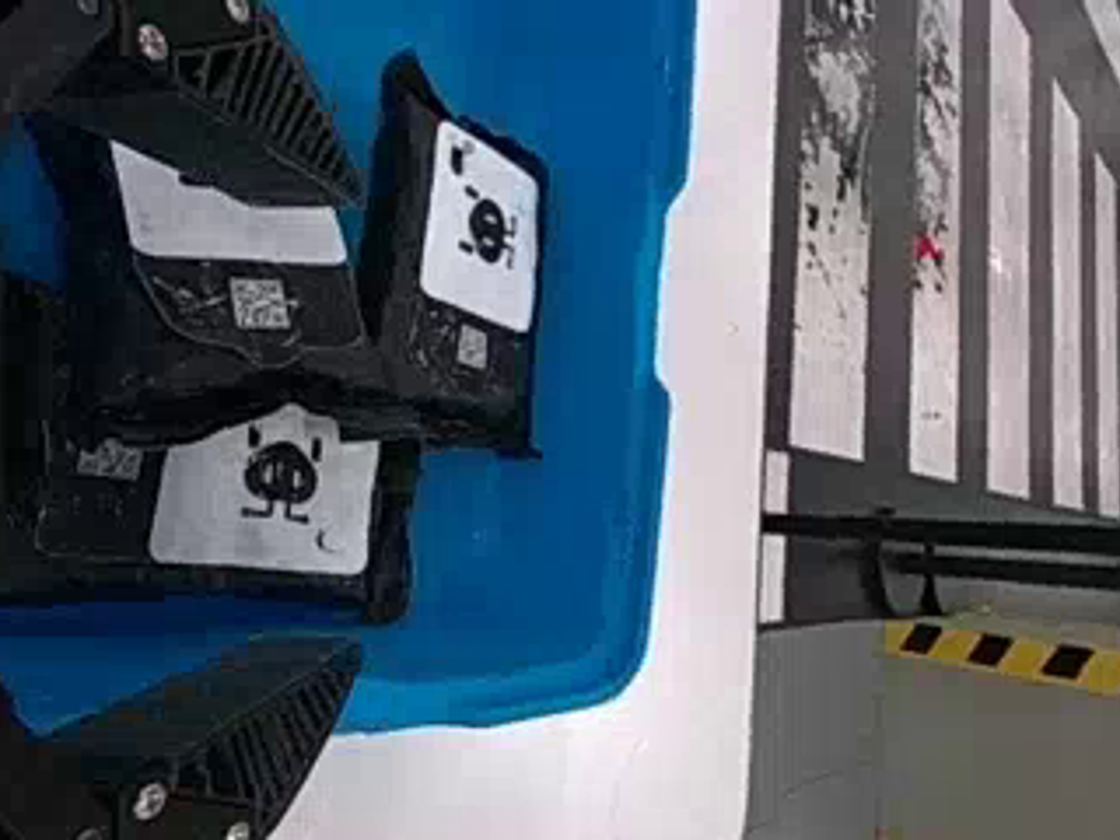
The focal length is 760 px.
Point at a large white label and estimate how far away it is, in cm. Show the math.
Pixel: (481, 260)
Edges: (475, 312), (493, 148)
Size in pixels = √((493 − 475)² + (312 − 148)²) = 165 px
Physical size ≈ 6.5 cm
Distance = focal length × physical size / size in pixels = 760 × 6.5 / 165 = 29.9 cm
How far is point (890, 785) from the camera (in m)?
2.101
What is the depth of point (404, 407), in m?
0.248
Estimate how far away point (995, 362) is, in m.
3.076
